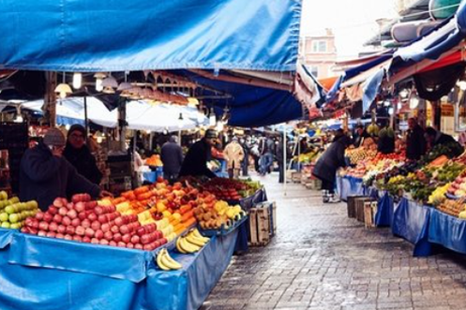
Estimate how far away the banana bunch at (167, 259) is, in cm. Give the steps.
Opposite edges: (160, 249), (179, 269)
Real size: about 25.2 cm
Apparent size = sqrt((179 - 160)^2 + (269 - 249)^2) = 28 px
Focal length: about 700 px
Depth = focal length * real size / apparent size = 700 * 25.2 / 28 = 630.0 cm
